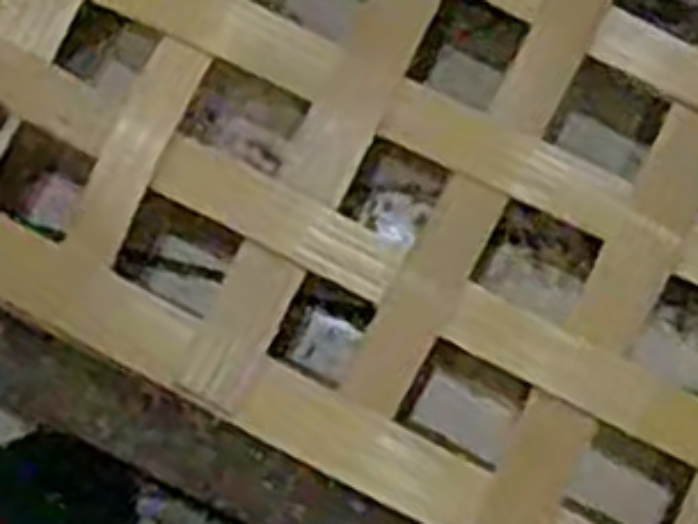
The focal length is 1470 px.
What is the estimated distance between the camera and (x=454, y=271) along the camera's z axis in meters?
0.470

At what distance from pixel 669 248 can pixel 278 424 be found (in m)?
0.137

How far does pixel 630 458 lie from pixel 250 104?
6.53 inches

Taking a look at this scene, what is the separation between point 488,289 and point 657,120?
8.0cm

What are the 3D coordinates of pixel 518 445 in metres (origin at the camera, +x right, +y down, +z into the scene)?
(0.054, 0.057, 0.462)

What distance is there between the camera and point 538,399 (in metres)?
0.464

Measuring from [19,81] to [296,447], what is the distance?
0.484 feet

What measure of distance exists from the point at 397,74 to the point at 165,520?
0.174m

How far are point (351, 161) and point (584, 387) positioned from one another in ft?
0.342

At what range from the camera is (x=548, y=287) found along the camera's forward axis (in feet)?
1.537

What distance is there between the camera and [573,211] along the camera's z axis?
0.471 metres

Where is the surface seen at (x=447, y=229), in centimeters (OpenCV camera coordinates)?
(3.2, -1.0, 47.2)

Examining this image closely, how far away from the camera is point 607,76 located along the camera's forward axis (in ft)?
1.571

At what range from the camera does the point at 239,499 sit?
50.9 cm

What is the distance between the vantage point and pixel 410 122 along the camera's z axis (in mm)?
478

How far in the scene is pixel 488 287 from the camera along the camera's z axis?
469 millimetres

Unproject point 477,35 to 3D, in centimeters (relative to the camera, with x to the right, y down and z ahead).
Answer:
(4.3, -7.5, 48.0)

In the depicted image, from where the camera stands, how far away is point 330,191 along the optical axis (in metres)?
0.476
